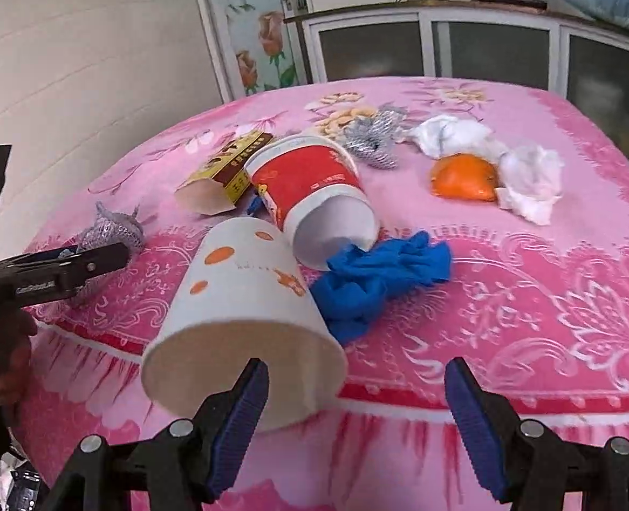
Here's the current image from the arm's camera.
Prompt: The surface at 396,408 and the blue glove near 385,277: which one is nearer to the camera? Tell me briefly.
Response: Looks like the surface at 396,408.

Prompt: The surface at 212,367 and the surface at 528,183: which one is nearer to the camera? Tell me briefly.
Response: Looks like the surface at 212,367.

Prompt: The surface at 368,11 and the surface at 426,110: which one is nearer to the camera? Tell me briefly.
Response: Looks like the surface at 426,110.

